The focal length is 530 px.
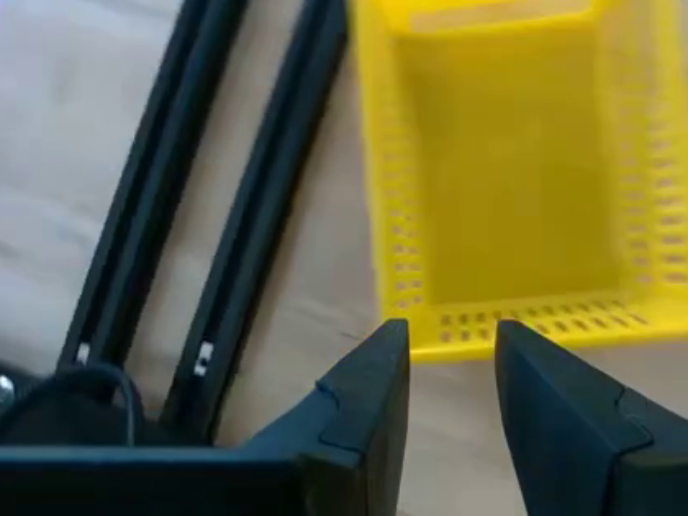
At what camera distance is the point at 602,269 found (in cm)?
22.4

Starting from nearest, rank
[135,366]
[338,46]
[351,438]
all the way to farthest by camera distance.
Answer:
[351,438], [338,46], [135,366]

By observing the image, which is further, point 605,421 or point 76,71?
point 76,71

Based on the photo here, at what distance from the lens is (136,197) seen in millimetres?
264

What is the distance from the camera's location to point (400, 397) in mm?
83

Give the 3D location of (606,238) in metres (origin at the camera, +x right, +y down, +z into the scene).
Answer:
(0.117, -0.009, 0.224)

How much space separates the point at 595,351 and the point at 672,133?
0.097 meters

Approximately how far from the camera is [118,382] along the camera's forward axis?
23.6 centimetres

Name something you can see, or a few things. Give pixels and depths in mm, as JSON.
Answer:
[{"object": "black frame rails", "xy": [256, 202], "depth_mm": 251}, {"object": "yellow basket", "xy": [531, 149], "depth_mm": 233}]

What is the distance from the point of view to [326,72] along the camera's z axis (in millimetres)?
249

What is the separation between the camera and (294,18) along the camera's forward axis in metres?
0.261

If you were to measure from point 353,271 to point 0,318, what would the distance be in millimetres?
182

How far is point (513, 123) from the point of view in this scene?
0.772ft

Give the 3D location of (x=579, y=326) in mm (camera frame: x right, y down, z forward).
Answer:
(95, 28, 205)

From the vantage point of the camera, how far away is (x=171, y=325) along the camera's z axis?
0.268 meters

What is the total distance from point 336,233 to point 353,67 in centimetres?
8.0

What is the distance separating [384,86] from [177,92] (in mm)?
106
